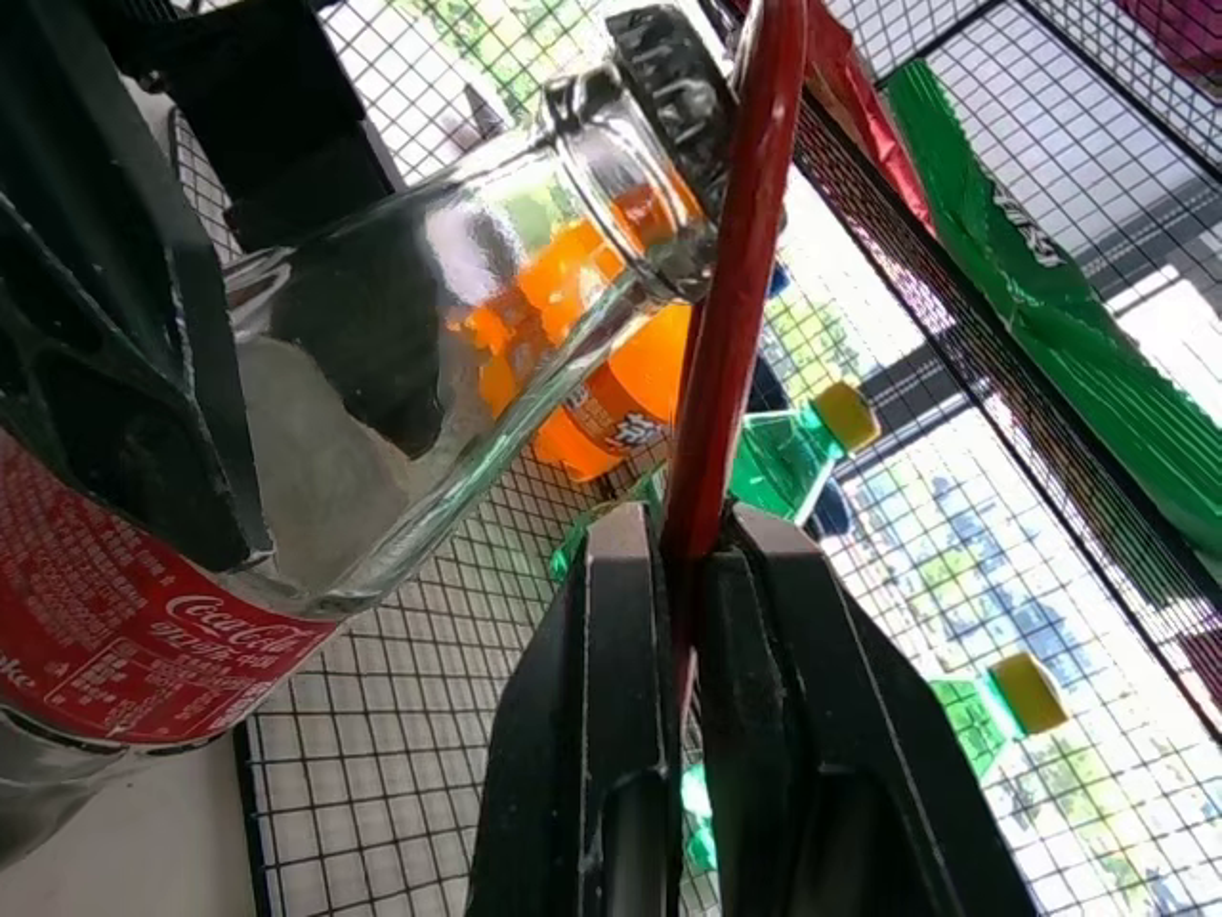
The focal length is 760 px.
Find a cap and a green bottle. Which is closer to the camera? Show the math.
Cap: at (1028, 688), depth ≈ 30.1 cm
Green bottle: at (795, 430), depth ≈ 33.5 cm
Compare the depths: 30.1 < 33.5
Closer: cap
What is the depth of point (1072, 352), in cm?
16.3
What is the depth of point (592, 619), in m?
0.070
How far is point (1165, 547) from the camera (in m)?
0.160
